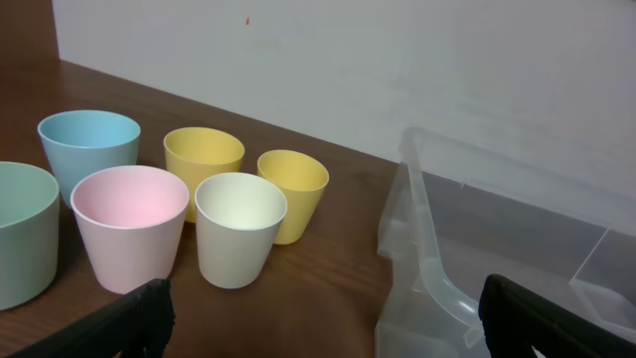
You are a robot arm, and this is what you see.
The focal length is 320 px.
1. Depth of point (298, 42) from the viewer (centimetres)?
approximately 55.7 centimetres
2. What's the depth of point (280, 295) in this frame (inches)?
approximately 11.8 inches
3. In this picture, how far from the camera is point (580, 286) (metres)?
approximately 0.433 metres
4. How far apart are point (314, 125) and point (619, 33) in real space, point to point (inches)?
approximately 19.5 inches
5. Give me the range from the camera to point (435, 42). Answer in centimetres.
approximately 52.2 centimetres
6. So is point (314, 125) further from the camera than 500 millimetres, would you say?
yes
